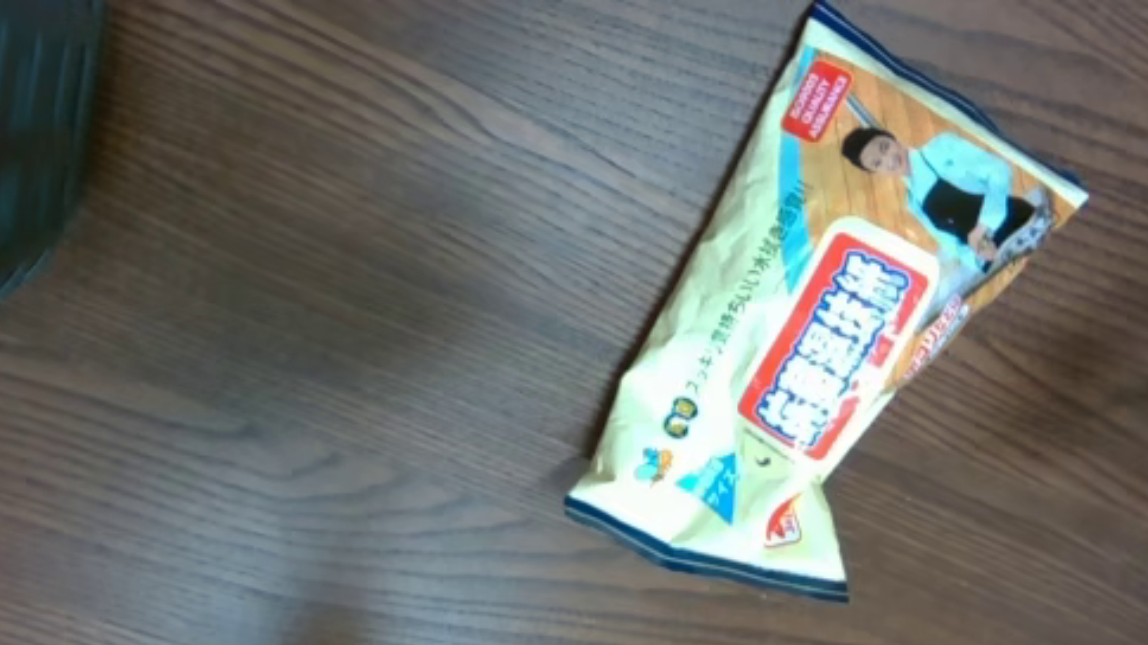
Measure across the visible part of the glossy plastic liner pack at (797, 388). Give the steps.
True size ≈ 22.5 cm
Opposite edges: (699, 573), (953, 96)
Size in the image = √((953 − 699)² + (573 − 96)²) = 540 px
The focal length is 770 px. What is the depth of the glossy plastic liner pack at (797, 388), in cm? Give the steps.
Distance from the camera = focal length × true size ÷ size in the image = 770 × 22.5 ÷ 540 = 32.1 cm
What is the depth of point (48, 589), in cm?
34.6
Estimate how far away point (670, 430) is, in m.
0.331
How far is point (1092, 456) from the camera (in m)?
0.396
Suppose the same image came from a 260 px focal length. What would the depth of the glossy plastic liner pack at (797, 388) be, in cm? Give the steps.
Distance from the camera = focal length × true size ÷ size in the image = 260 × 22.5 ÷ 540 = 10.8 cm
